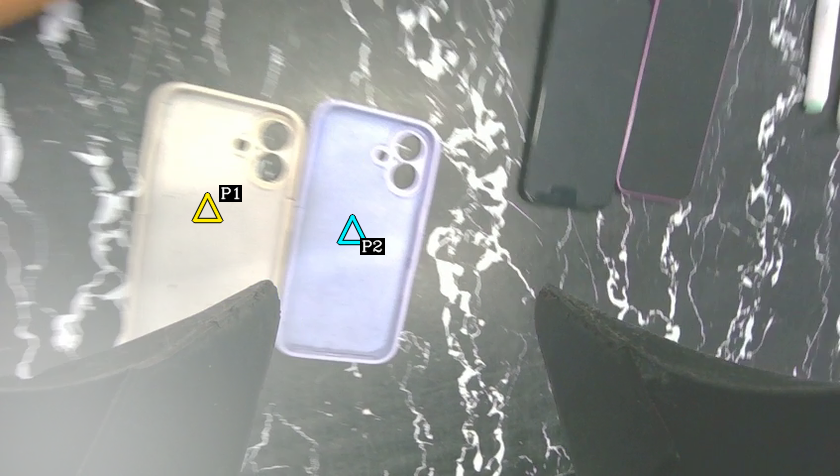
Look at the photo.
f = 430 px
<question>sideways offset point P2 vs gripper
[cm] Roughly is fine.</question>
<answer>Left by 3cm.</answer>
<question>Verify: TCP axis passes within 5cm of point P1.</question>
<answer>No.</answer>
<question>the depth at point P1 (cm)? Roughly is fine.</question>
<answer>Approximately 24cm.</answer>
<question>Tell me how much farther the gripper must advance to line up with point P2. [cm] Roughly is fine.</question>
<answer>Approximately 9cm.</answer>
